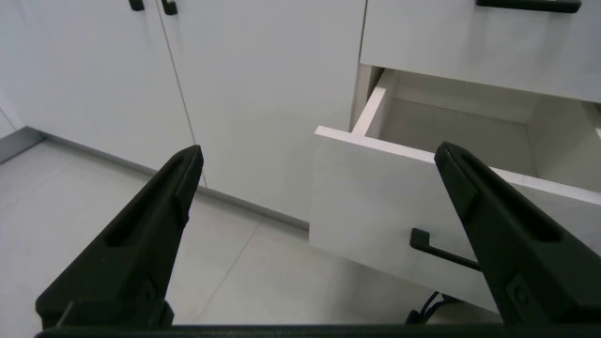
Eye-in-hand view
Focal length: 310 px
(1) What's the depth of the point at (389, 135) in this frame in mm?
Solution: ~595 millimetres.
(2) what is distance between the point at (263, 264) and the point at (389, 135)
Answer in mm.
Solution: ~432 millimetres.
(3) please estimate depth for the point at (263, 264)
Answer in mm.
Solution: ~762 millimetres.
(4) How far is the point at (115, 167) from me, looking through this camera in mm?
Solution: ~974 millimetres.
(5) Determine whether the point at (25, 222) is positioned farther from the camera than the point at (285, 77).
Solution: Yes.
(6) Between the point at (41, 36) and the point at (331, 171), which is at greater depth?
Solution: The point at (41, 36).
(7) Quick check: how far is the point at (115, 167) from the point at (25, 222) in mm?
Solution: ~266 millimetres.
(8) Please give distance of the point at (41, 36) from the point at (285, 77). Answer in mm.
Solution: ~621 millimetres.
